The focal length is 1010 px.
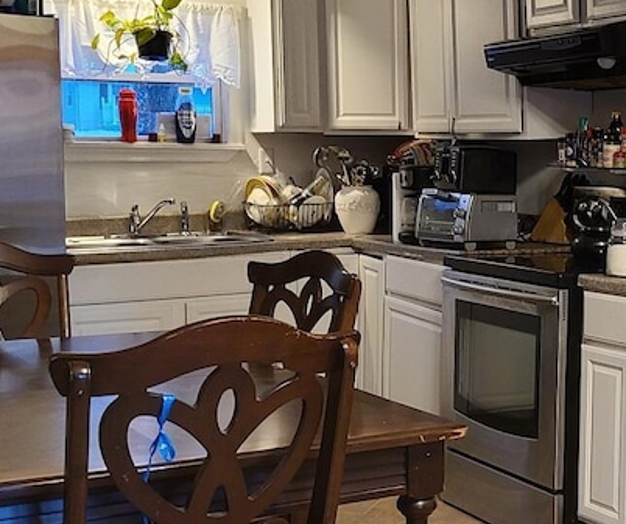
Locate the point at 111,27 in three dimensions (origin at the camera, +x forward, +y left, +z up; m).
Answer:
(4.41, 0.89, 1.04)

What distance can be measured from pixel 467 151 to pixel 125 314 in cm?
146

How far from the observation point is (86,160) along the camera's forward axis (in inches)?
172

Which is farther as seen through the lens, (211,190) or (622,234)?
(211,190)

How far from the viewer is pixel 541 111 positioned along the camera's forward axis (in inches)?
158

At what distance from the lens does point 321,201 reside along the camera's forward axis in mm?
4646

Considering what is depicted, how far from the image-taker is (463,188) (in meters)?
3.89

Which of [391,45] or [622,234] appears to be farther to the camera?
[391,45]

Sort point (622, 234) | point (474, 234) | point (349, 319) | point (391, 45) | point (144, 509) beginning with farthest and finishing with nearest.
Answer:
point (391, 45)
point (474, 234)
point (622, 234)
point (349, 319)
point (144, 509)

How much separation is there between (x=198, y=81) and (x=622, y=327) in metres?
2.46

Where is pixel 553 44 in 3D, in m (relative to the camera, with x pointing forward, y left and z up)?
(3.60, -0.86, 0.78)

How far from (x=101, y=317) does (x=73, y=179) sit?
0.84 m

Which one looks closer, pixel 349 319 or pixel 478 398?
pixel 349 319

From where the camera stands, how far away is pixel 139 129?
15.0ft

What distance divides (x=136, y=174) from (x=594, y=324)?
2238 mm

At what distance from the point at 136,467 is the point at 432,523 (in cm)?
224

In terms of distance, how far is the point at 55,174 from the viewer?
11.4 feet

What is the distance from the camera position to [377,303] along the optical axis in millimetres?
4247

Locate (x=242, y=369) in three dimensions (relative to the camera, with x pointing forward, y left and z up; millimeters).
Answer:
(1426, 100, -152)

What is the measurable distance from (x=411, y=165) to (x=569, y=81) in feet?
2.36

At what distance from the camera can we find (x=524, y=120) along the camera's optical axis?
13.2 feet

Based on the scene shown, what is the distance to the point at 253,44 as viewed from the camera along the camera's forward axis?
4.69m

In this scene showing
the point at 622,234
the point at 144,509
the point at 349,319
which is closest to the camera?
the point at 144,509
